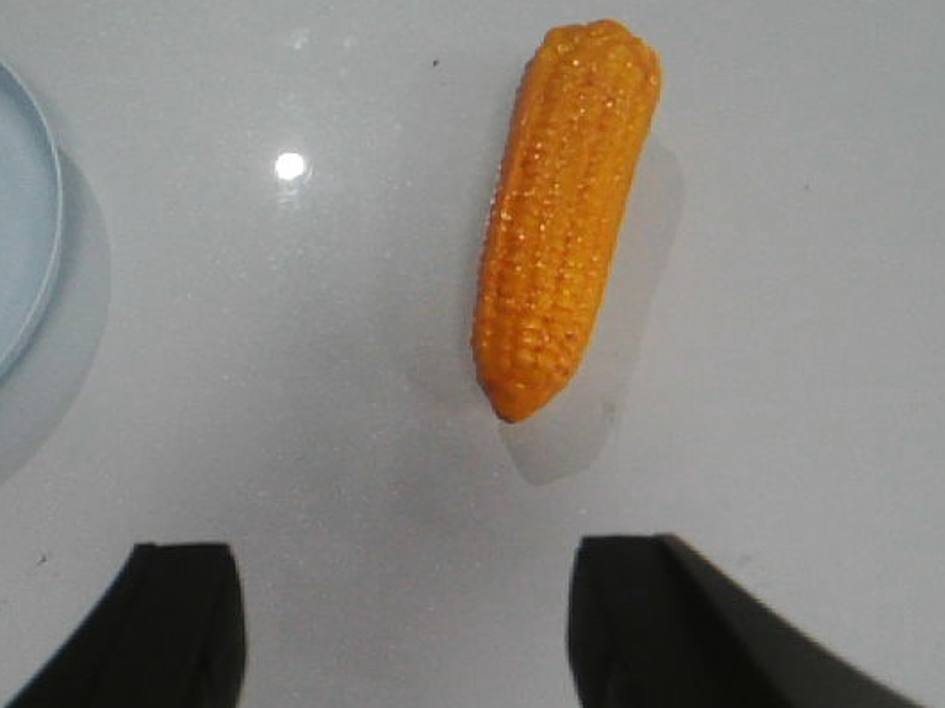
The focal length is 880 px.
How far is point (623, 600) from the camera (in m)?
0.099
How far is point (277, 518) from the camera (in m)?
0.298
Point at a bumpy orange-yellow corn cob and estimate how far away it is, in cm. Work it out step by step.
Position in the image: (591, 86)
Endpoints: (499, 414), (609, 20)
Apparent span = √((609 − 499)² + (414 − 20)²) = 409 px
Real span ≈ 13.5 cm
Depth = focal length × real span ÷ apparent span = 880 × 13.5 ÷ 409 = 29.0 cm
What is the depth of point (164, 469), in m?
0.308
